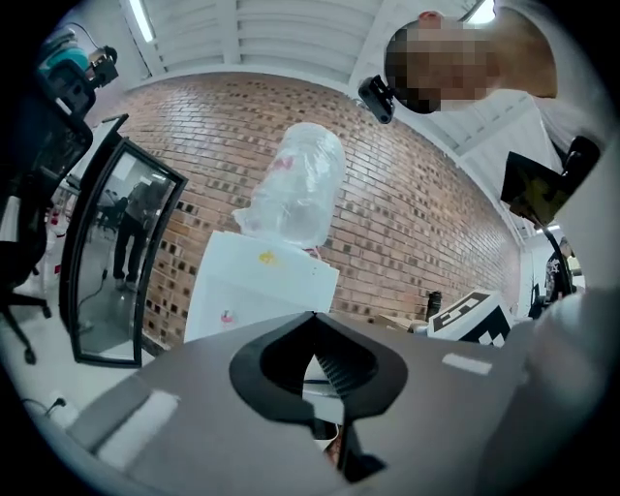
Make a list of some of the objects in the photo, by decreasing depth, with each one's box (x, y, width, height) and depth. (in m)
1. clear plastic wrapped roll: [232, 123, 114, 126]; 0.369 m
2. white box: [184, 232, 155, 110]; 0.271 m

